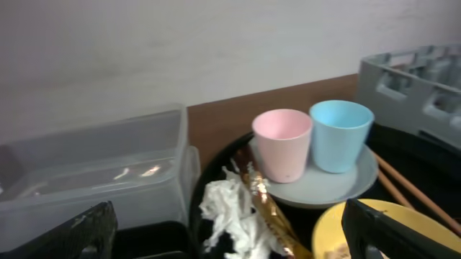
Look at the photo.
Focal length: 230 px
Q1. Would turning the camera right reduce the error in centring the shallow black tray near (x=428, y=164)?
A1. yes

Q2. Which sideways direction, left or right, would bring the gripper nearer to the brown-gold wrapper near (x=279, y=225) as the camera sees it?
A2. right

